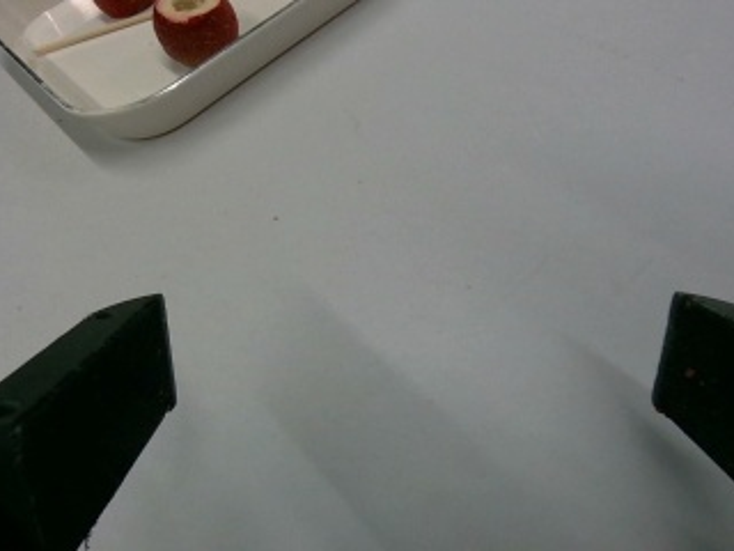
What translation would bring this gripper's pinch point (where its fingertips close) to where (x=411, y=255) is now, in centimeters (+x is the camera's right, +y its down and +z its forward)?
(0.3, -1.2, 2.2)

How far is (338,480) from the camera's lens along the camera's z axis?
10.7 centimetres

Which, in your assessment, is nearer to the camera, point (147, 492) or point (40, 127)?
point (147, 492)

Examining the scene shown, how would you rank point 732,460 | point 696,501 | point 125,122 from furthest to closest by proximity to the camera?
1. point 125,122
2. point 696,501
3. point 732,460

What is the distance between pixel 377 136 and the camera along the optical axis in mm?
162

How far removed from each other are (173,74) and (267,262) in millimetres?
105

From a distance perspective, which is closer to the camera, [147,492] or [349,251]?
[147,492]

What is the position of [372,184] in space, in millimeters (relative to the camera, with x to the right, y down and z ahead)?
(2, -27, 151)

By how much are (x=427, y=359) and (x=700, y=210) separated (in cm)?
8.1

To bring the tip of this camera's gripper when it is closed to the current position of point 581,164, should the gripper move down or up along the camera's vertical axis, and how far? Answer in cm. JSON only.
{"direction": "up", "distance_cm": 3.8}

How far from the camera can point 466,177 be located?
14.6cm

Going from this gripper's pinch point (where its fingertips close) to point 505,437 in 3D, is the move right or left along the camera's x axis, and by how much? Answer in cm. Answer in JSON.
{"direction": "right", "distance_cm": 2.1}

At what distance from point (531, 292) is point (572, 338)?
1.5cm

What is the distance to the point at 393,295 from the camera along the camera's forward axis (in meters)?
0.129

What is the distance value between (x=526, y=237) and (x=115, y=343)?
0.330 ft

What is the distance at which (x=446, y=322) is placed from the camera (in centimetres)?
12.3

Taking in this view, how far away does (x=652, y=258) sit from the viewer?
122 mm

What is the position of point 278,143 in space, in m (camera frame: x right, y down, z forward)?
(-0.030, -0.044, 0.168)

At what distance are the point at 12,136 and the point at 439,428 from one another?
0.201 meters

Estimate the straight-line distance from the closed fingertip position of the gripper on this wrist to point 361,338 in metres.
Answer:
0.018

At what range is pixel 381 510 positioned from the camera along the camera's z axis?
0.102m

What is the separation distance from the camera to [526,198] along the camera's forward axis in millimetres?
138

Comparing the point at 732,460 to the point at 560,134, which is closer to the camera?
the point at 732,460

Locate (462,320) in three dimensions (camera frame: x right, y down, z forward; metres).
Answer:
(0.023, 0.011, 0.122)

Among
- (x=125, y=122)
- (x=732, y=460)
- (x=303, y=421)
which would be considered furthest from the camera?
(x=125, y=122)

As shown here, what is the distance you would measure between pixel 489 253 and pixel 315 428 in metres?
0.062

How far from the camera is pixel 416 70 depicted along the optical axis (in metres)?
0.176
